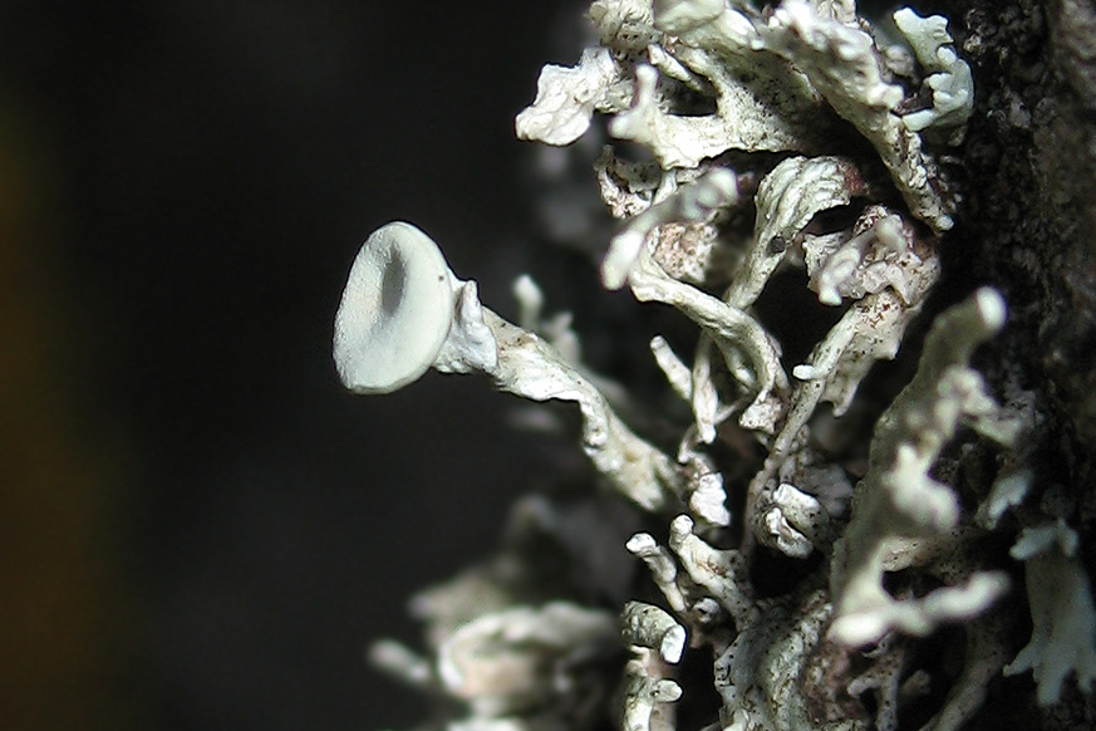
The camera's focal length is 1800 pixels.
What is the longest dimension of the cup-shaped apothecium located at 470,337? 1.1 centimetres.
